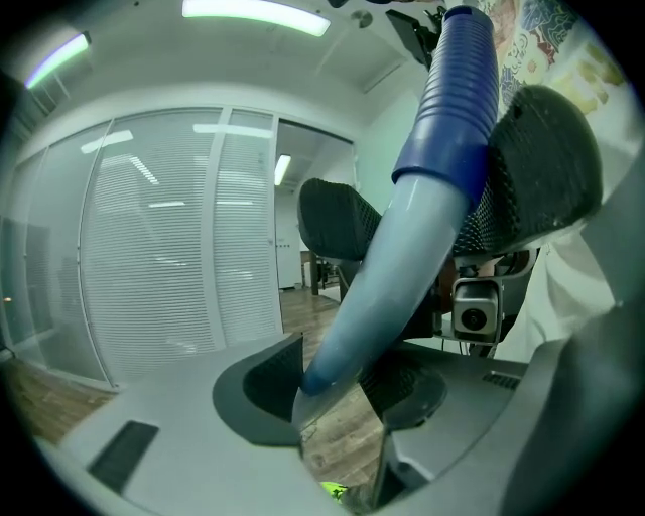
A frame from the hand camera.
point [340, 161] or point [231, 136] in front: point [231, 136]
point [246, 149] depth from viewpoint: 1014mm
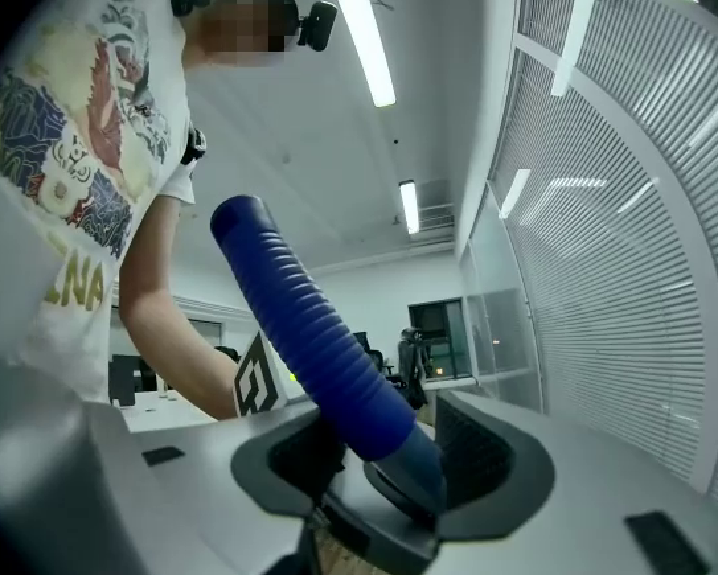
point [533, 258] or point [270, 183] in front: point [533, 258]
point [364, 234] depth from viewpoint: 4475mm
